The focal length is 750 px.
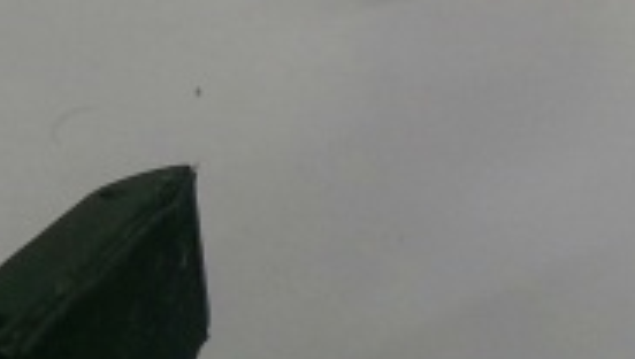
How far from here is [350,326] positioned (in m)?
0.185

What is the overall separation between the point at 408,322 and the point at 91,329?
11.9cm

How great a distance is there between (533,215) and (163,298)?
0.134m

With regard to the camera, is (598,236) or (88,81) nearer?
(598,236)

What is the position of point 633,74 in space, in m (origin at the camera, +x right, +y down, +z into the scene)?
(0.102, -0.034, 0.228)

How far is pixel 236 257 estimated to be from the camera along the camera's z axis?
0.657ft

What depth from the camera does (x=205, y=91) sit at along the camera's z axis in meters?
0.237

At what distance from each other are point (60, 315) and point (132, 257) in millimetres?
13

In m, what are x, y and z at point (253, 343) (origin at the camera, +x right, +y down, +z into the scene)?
(-0.014, 0.039, 0.185)

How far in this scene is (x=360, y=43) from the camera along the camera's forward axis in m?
0.245

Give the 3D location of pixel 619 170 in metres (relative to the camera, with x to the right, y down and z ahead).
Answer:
(0.087, -0.002, 0.205)

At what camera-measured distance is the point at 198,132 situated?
227 mm

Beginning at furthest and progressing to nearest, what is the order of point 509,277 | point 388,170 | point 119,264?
point 388,170
point 509,277
point 119,264

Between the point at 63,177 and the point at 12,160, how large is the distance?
0.017 meters

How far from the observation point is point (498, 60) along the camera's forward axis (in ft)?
0.775

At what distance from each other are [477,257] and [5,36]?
0.169 m

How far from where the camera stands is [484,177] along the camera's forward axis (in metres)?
0.208

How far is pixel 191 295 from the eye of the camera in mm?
96

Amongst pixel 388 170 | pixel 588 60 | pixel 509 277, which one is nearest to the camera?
pixel 509 277

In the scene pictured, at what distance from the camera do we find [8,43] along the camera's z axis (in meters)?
0.258

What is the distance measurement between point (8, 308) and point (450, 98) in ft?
0.575

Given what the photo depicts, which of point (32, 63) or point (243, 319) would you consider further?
point (32, 63)
